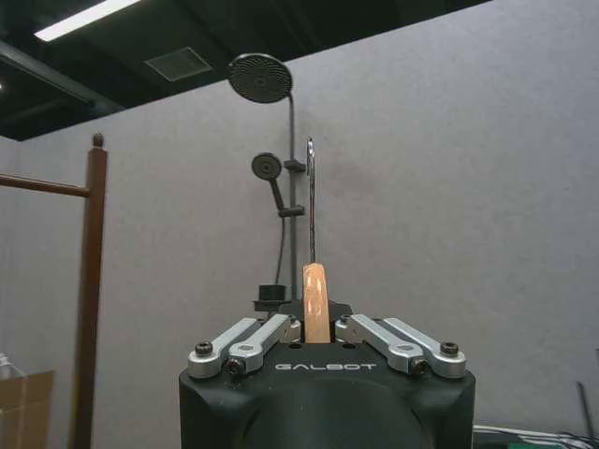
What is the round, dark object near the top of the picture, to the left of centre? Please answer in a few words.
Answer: An overhead shower head
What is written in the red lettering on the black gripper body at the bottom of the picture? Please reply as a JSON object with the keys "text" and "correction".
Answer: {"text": "GALBOT", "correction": "The lettering is white or light grey, not red."}
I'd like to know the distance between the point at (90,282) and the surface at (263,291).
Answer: Approximately 58.1 cm.
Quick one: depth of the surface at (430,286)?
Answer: Close to 101.0 cm.
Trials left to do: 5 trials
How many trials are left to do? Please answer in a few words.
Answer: 5 trials
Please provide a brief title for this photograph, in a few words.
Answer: Robot Gripper Before a Grey Wall
